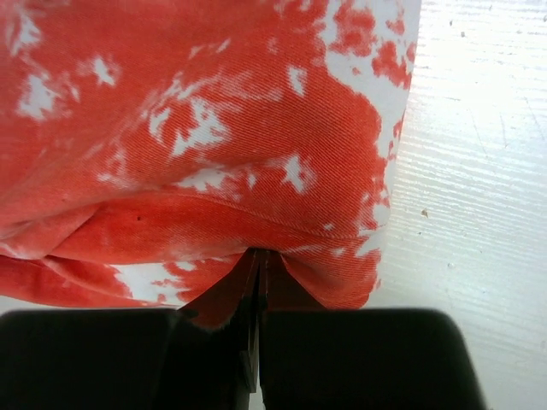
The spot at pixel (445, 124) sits 6 inches from the camera.
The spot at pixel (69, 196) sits 5 inches from the camera.
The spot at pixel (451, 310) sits 7 inches from the camera.
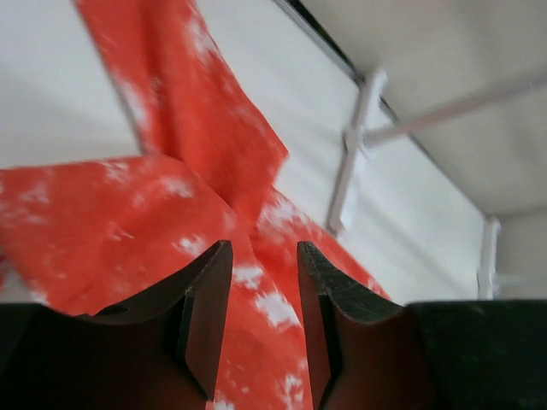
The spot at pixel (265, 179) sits 15 inches from the camera.
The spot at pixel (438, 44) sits 23 inches from the camera.
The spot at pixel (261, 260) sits 15 inches from the camera.
